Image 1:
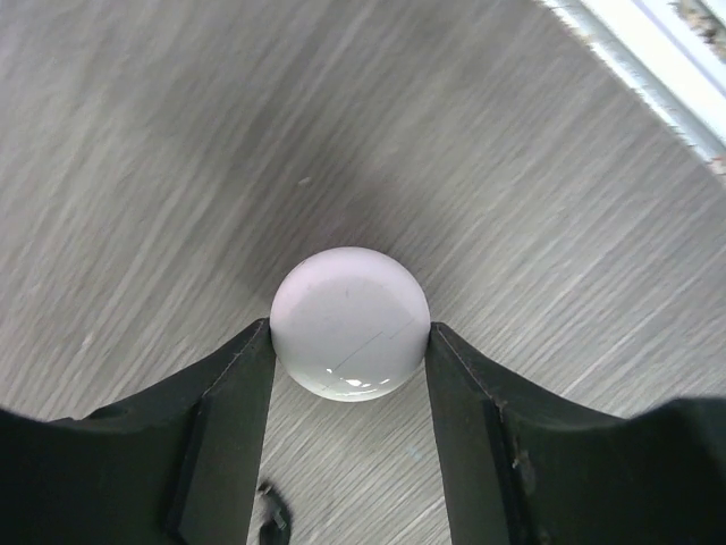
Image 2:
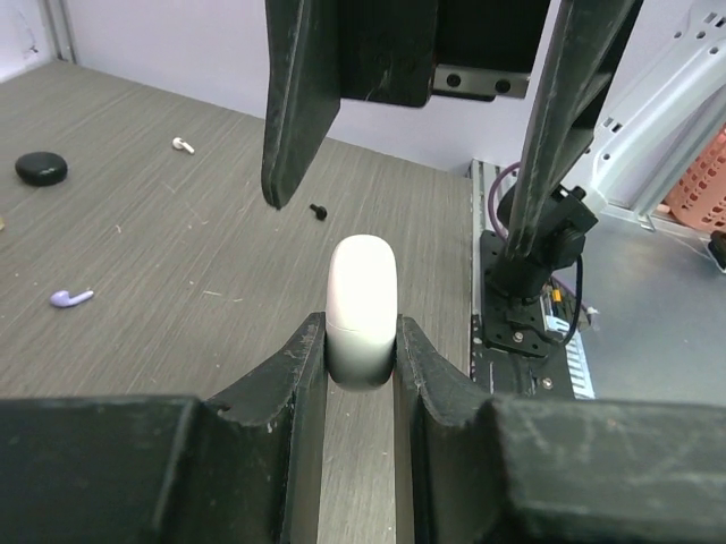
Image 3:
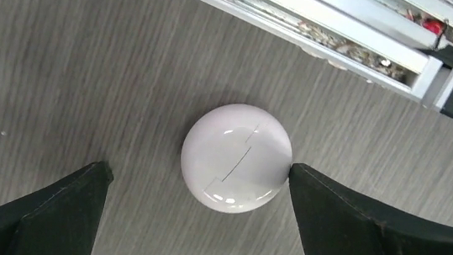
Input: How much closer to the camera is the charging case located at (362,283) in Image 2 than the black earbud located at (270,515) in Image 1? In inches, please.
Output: 2.5 inches
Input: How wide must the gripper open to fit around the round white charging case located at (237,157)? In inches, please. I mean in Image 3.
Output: about 2.0 inches
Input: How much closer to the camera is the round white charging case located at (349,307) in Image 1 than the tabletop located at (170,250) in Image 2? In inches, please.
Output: 13.3 inches
